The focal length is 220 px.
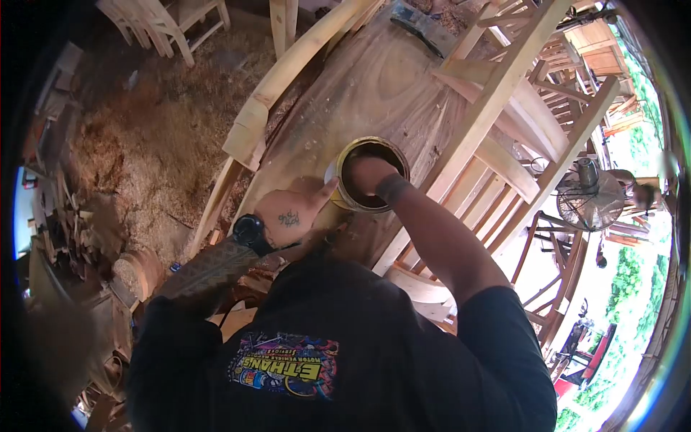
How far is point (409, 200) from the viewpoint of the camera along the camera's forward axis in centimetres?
38.0

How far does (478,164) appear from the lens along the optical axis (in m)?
0.45

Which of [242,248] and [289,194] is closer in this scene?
[242,248]

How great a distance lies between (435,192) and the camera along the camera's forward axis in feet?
1.56

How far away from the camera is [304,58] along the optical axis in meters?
0.32

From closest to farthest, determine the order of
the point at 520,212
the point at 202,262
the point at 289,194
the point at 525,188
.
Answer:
the point at 202,262 → the point at 289,194 → the point at 525,188 → the point at 520,212

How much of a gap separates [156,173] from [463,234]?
1.37 meters

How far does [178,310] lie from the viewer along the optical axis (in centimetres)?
24.3

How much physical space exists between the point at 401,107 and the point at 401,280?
21.14 inches

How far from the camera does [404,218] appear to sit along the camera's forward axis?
0.39 m

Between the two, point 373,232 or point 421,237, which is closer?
point 421,237

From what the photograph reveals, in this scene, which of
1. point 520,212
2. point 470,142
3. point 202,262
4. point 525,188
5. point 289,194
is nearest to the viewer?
point 202,262

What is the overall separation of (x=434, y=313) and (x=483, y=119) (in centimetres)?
66.3

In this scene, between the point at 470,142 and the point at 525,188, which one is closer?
the point at 470,142

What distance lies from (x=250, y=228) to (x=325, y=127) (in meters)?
0.41

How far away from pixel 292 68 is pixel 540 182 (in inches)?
27.06

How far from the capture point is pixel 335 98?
1.917 ft

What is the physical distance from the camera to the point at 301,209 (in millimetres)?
351

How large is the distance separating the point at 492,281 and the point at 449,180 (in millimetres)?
268

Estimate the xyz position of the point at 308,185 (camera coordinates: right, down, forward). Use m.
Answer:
(-0.127, -0.101, 0.596)

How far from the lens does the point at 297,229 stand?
1.127 ft

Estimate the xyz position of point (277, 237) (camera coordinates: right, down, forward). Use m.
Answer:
(-0.117, 0.023, 0.324)

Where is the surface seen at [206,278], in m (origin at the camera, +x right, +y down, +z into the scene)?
(-0.223, 0.085, 0.272)
